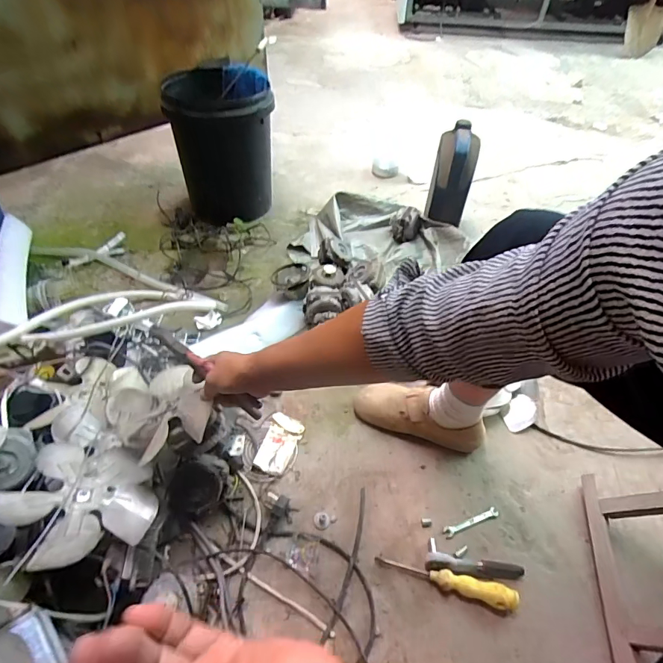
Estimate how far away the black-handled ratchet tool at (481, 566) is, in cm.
64.8
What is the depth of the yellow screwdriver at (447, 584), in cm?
62.5
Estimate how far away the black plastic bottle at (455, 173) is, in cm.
113.0
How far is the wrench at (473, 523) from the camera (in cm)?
69.5
